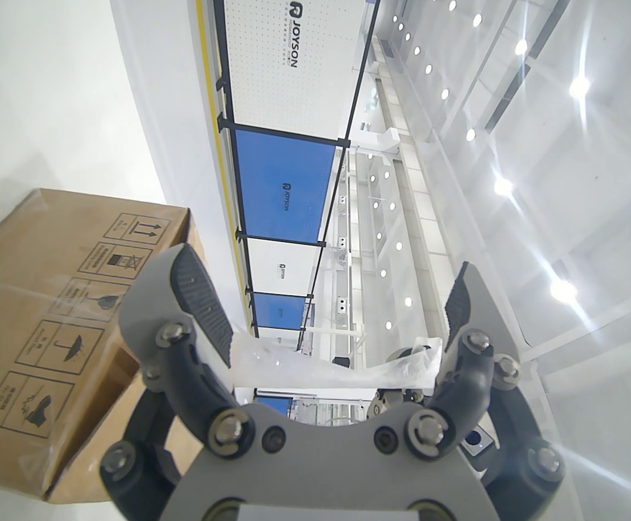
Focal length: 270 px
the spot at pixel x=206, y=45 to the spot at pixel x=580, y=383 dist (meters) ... 6.84
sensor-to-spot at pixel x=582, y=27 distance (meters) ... 3.93
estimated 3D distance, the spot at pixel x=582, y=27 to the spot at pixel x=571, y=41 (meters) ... 0.30
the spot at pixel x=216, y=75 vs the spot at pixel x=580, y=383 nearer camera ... spot at pixel x=216, y=75
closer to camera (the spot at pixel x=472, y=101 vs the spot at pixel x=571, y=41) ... spot at pixel x=571, y=41
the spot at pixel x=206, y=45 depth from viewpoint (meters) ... 1.81
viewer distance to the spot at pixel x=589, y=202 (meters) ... 4.29
